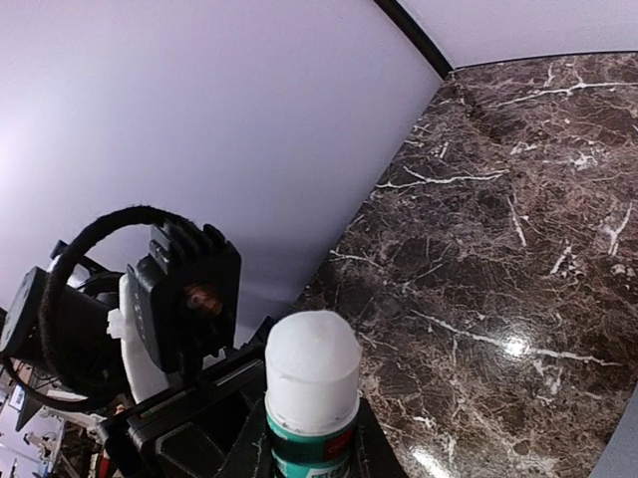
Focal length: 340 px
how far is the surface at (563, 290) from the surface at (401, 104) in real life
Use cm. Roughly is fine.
It comes to 56 cm.
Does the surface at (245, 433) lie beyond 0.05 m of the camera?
Yes.
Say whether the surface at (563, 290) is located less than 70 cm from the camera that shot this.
Yes.
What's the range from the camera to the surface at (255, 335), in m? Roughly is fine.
Approximately 0.71 m.
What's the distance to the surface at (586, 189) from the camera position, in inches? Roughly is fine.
That's 12 in.
